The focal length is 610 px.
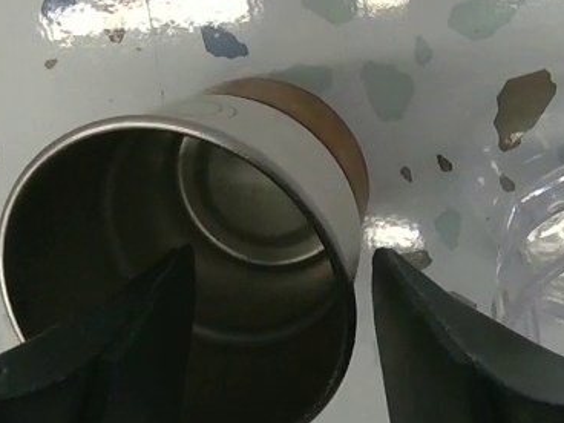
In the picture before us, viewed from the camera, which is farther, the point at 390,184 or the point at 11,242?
the point at 390,184

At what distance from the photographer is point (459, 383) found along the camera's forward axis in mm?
74

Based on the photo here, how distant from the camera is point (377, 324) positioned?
0.139 m

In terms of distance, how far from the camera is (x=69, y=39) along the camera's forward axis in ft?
0.648

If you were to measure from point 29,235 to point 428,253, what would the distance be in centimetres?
12.1

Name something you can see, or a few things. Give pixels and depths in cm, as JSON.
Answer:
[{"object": "upright brown metallic cup", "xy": [245, 120], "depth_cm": 12.4}]

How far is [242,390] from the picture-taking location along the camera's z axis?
14.9 cm

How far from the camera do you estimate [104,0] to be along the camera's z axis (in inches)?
7.49

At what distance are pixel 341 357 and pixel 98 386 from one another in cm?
5.8

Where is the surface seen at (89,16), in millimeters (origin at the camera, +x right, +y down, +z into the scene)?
(-62, -63, 193)

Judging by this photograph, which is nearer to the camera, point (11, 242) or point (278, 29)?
point (11, 242)

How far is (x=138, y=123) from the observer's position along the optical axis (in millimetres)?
111

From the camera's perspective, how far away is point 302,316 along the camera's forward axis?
171 millimetres

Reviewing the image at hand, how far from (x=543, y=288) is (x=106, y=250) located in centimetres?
13.4

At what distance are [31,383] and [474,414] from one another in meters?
0.050

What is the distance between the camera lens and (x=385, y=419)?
0.731ft

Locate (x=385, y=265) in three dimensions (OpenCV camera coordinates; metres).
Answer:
(0.022, 0.012, 0.130)

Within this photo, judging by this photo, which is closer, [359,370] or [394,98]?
[394,98]
